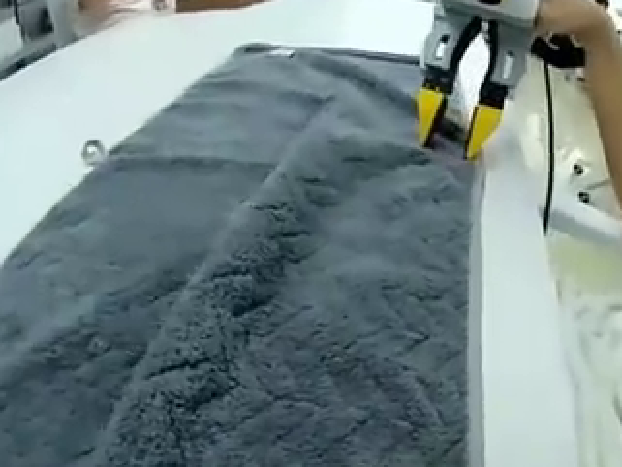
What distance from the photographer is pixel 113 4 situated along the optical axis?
126.7 centimetres

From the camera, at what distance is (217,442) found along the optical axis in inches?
5.47

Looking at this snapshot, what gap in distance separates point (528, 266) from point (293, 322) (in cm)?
14.7

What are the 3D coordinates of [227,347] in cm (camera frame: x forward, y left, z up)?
(17.2, 3.7, -4.8)

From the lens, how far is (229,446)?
0.138 meters

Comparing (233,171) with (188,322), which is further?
(233,171)

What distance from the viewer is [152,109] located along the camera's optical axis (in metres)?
0.420

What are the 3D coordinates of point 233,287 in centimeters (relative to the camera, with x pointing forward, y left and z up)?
(18.9, 3.7, -2.4)

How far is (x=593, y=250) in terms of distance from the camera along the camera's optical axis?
0.384 m

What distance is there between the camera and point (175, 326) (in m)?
0.168

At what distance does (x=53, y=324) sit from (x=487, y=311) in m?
0.232

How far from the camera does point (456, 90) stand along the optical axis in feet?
1.563

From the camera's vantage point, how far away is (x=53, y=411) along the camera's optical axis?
146 millimetres

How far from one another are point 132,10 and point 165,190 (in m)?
1.466

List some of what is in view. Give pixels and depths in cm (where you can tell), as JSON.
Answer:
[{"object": "small metal ring", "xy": [93, 150]}, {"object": "grey towel", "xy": [241, 309], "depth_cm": 18.5}]

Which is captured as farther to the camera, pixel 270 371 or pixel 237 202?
pixel 237 202

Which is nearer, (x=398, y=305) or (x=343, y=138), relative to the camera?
(x=398, y=305)

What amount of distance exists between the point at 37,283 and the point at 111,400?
0.109 m
